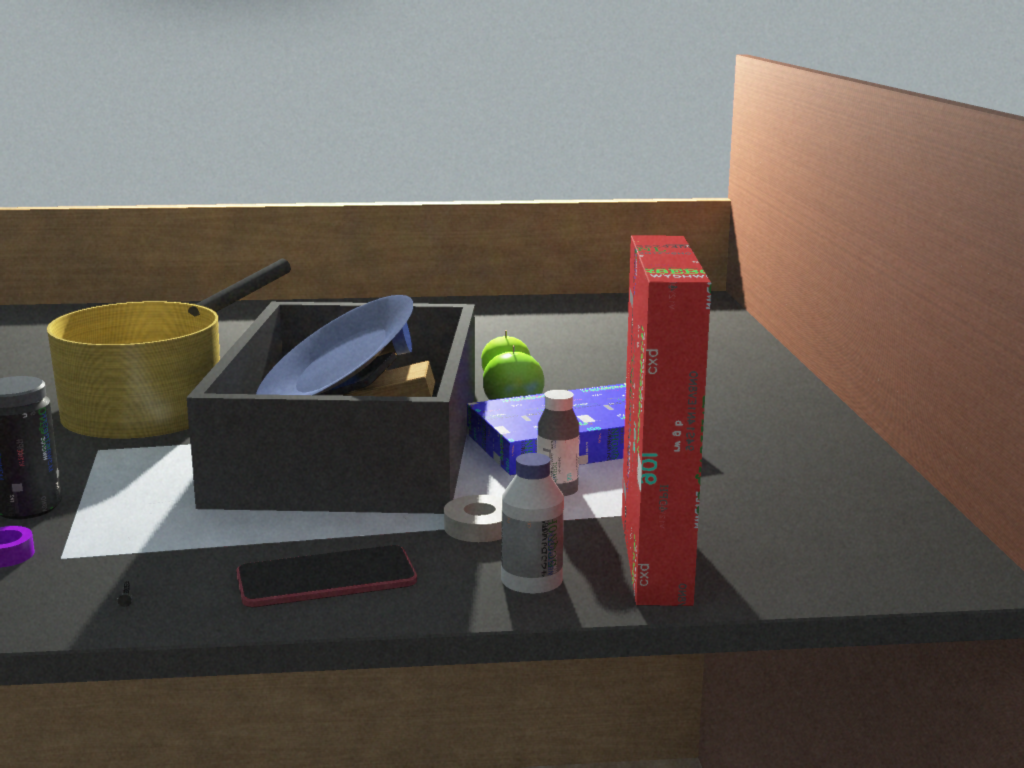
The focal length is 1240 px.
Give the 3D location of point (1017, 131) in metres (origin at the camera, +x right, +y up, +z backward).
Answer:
(0.461, 0.230, -1.133)

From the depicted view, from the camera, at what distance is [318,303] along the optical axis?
1582 millimetres

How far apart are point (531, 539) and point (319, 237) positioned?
3.607ft

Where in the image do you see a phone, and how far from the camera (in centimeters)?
(324, 575), 111.1 centimeters

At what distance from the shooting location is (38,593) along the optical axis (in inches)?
43.07

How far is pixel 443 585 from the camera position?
111.1 cm

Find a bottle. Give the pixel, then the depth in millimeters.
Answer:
(532, 527), 1078 millimeters

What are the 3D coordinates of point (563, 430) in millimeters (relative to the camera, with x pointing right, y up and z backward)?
(53, -48, -1278)

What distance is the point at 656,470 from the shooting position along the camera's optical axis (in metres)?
1.037

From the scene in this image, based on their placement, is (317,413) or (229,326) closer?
(317,413)

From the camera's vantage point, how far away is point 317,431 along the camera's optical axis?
123.5cm

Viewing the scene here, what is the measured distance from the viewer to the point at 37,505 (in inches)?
48.77

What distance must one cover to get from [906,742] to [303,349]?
82.4 cm

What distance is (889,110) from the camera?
1.424 meters

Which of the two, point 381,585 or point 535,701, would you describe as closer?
point 381,585

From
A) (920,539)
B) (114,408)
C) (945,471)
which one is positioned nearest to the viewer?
(920,539)

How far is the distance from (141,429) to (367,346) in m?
0.312

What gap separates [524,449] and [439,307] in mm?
295

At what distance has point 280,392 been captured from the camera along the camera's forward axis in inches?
53.36
